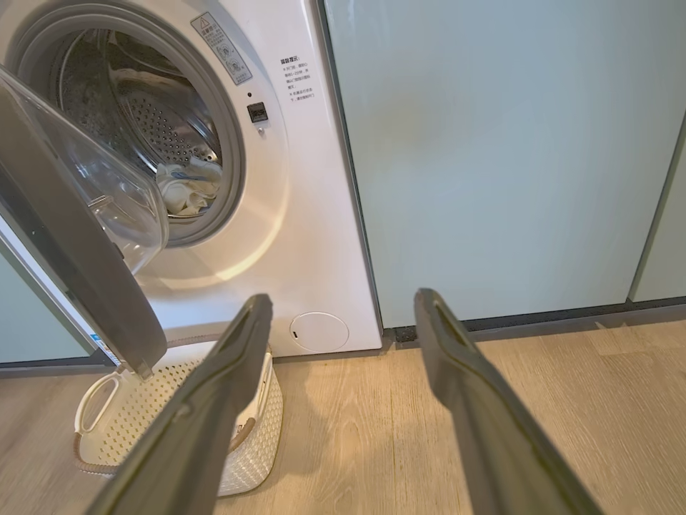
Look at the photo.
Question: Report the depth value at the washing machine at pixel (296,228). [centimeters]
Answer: 54.1 cm

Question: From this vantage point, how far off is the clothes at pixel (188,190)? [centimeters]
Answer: 67.2 cm

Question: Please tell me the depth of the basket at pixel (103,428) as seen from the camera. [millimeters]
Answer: 558 mm

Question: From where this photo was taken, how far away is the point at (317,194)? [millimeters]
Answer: 506 mm

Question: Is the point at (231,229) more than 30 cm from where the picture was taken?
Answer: Yep

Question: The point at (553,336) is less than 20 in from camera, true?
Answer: Nope

